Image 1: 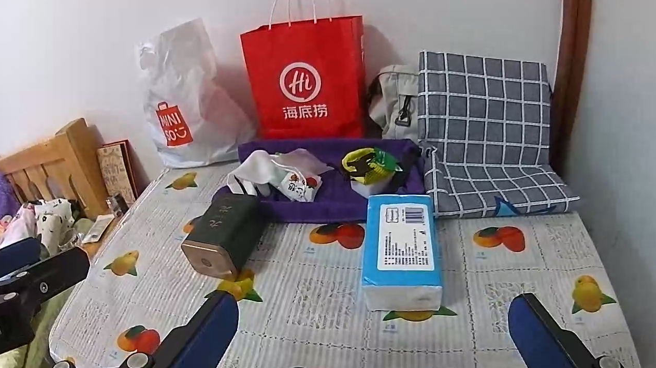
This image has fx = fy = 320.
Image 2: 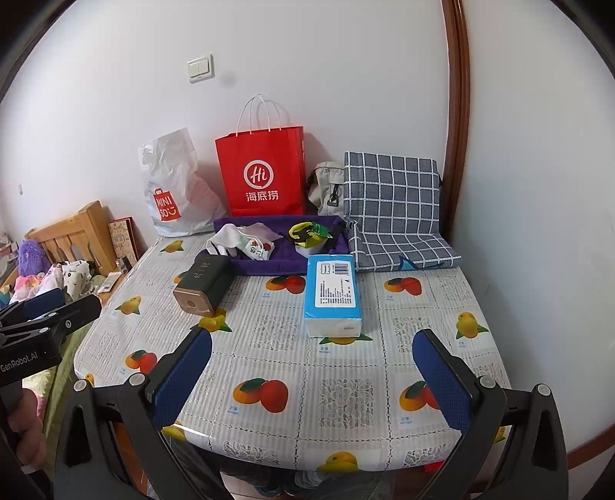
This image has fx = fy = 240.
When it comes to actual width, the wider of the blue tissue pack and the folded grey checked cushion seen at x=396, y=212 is the folded grey checked cushion.
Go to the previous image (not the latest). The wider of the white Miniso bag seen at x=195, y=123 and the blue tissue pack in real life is the white Miniso bag.
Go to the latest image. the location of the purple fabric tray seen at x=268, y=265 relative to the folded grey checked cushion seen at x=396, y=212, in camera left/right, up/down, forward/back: 0.308 m left, 0.136 m down and 0.083 m back
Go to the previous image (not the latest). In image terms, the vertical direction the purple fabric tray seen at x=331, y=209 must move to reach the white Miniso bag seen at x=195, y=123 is up.
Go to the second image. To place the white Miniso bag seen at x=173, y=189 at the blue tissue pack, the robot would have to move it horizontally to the right in the image.
